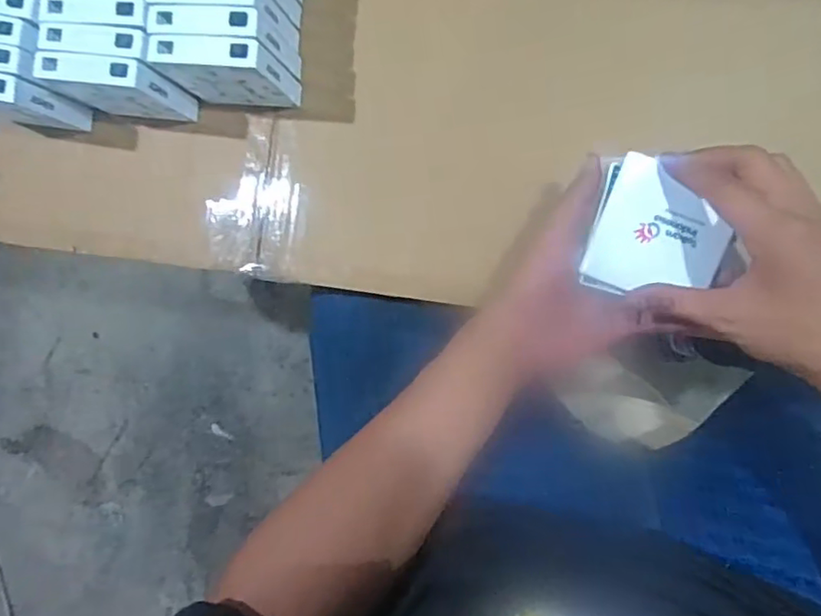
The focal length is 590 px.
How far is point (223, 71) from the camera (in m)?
0.455
